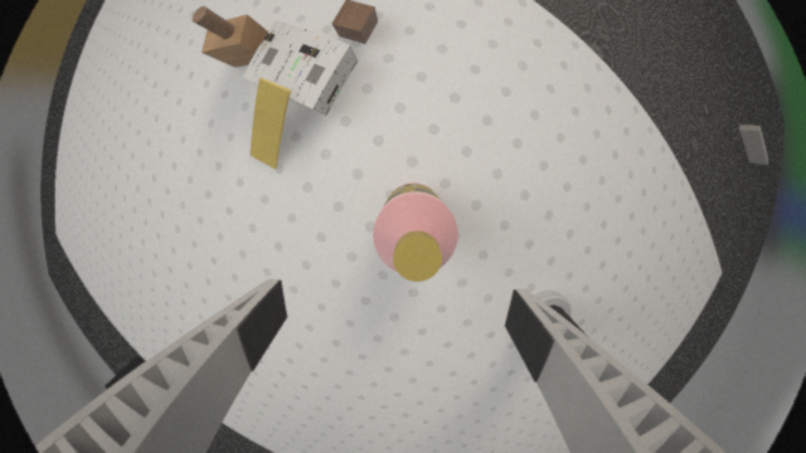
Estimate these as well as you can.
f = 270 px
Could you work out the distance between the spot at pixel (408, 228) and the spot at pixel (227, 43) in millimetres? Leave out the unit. 289
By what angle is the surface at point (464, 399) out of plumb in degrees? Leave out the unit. 90
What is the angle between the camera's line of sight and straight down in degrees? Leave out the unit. 14
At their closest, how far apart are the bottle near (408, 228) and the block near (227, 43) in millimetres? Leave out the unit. 244
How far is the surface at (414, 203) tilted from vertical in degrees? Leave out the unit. 32
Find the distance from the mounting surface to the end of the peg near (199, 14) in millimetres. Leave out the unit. 56
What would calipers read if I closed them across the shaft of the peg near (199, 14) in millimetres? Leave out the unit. 20
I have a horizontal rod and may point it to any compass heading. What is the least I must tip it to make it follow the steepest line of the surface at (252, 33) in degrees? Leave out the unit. 90
